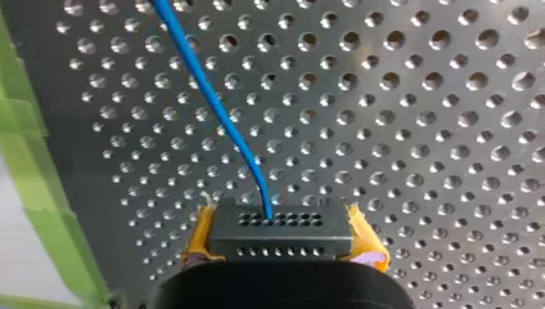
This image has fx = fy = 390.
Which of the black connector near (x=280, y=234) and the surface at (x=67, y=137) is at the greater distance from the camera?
The surface at (x=67, y=137) is the more distant one.
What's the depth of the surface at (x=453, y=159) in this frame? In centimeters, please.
21.1 centimeters.
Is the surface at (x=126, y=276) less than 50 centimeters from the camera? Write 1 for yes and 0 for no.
1
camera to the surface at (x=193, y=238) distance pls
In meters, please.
It's about 0.118 meters away.
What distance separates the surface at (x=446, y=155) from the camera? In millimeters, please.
That's 210 millimeters.
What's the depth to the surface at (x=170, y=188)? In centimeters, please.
Roughly 25.9 centimeters.
